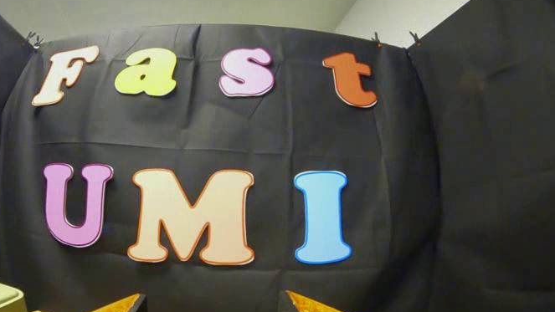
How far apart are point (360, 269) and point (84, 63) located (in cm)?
134.4

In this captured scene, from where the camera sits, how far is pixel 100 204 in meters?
0.69

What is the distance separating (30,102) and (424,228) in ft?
5.25

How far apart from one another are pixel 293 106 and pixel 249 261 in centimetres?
56.8

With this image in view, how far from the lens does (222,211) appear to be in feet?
2.43

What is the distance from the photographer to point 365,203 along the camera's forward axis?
815 mm

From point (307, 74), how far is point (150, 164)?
2.143 ft

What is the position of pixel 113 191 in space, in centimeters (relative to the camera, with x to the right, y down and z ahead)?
(-49.0, 11.2, 71.7)

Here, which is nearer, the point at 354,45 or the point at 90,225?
the point at 90,225

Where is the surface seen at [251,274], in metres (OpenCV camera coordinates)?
(-0.059, 0.368, 0.693)

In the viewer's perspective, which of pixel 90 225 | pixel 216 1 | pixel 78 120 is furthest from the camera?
pixel 216 1

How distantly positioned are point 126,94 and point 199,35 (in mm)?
421

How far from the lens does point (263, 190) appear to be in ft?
2.58

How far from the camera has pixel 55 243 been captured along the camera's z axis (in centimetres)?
61.4

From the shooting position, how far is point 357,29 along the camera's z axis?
185.9 centimetres

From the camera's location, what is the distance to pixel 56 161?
2.348 feet

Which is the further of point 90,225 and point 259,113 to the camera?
point 259,113

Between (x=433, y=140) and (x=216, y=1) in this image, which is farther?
(x=216, y=1)

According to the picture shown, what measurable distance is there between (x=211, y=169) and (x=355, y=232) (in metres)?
0.48

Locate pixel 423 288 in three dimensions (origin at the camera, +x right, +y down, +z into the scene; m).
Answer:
(0.544, 0.473, 0.757)

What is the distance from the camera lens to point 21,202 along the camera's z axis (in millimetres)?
629

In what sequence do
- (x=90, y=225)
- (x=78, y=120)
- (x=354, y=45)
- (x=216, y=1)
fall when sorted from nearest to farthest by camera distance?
1. (x=90, y=225)
2. (x=78, y=120)
3. (x=354, y=45)
4. (x=216, y=1)

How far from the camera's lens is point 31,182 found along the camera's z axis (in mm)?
663
